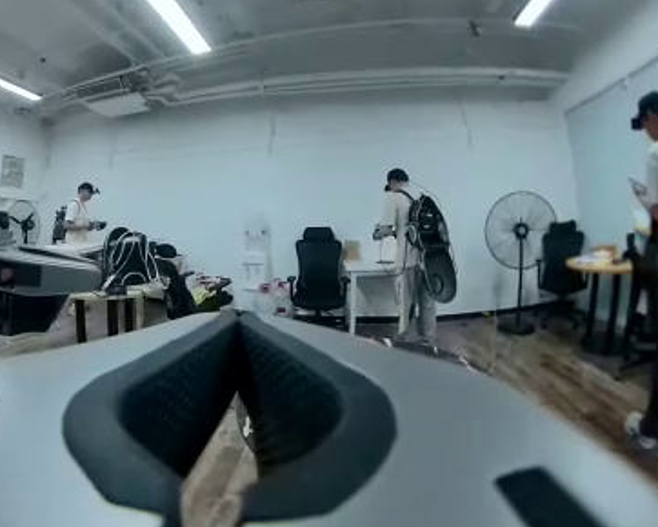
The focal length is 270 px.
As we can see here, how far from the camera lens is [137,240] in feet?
5.010

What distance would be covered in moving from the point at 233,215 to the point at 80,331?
80.29 inches

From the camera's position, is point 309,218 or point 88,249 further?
point 309,218

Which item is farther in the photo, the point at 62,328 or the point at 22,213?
the point at 22,213

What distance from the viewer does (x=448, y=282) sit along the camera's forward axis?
2349 millimetres

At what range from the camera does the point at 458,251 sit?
3246mm

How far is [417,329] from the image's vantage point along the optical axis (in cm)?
268.7

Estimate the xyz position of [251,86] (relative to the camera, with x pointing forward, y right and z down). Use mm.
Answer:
(2443, -738, -1867)

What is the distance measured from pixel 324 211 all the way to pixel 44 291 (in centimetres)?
307.1

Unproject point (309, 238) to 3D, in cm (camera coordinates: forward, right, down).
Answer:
(312.7, -20.6, -26.8)

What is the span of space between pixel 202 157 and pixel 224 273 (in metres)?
1.498

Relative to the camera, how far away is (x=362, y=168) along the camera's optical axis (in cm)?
310.6

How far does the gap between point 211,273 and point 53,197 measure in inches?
127.31

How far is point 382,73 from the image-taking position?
245.1cm

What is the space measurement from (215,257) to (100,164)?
2.384 meters

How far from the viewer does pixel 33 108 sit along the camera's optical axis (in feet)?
7.312

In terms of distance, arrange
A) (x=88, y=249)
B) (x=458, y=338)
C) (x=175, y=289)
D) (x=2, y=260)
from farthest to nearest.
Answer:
(x=458, y=338)
(x=175, y=289)
(x=88, y=249)
(x=2, y=260)

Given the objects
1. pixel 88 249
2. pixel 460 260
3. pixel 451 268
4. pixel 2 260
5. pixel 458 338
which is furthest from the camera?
pixel 460 260

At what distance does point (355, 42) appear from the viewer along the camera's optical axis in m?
2.785

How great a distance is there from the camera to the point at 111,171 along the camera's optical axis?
297.7cm

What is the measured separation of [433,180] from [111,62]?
14.436 feet

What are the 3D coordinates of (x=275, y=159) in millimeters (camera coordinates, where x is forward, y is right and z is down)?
(3044, -593, -1214)

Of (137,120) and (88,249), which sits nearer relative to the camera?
(88,249)
